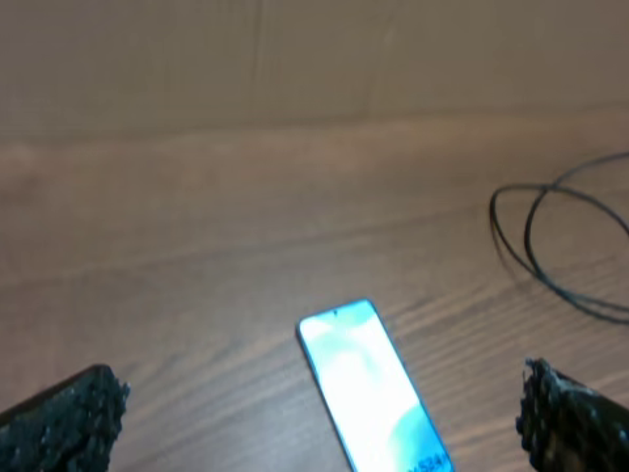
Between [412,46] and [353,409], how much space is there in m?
0.396

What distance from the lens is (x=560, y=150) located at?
59.7 centimetres

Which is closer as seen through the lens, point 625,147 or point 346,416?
point 346,416

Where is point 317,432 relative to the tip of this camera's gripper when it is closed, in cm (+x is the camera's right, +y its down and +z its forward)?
(0.1, 12.0, 23.9)

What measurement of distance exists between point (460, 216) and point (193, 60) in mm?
334

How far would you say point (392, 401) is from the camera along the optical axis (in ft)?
1.143

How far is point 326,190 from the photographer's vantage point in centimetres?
47.7

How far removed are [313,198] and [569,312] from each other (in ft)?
0.974

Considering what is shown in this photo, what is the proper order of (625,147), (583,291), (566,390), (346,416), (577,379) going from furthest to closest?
(625,147)
(583,291)
(577,379)
(346,416)
(566,390)

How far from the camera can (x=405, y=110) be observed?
1.871 feet

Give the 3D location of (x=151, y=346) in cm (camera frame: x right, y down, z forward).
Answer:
(-13.3, 9.0, 35.0)

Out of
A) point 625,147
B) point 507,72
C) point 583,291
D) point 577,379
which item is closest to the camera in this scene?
point 577,379

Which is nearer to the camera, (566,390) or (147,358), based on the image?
(566,390)

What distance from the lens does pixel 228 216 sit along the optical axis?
1.424 feet

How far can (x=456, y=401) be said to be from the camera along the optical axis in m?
0.367

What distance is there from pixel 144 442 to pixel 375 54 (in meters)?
0.440

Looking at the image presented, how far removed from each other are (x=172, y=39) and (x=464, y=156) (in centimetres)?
37.0

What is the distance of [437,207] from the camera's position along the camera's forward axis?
0.492m

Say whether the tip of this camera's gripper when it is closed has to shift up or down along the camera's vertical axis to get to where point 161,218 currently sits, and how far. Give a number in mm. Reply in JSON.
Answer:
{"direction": "up", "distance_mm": 51}

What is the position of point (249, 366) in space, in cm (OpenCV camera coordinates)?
(-5.4, 10.8, 35.4)

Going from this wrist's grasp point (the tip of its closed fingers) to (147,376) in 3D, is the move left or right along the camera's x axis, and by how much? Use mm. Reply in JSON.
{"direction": "left", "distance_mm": 133}

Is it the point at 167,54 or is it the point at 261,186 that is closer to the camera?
the point at 167,54

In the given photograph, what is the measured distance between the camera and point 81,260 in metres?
0.382

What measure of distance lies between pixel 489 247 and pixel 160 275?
0.346 metres

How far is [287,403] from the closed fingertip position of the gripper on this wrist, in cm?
26.8

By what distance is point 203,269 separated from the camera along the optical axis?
0.397 meters

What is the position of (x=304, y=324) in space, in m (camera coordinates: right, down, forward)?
(-0.008, 0.077, 0.374)
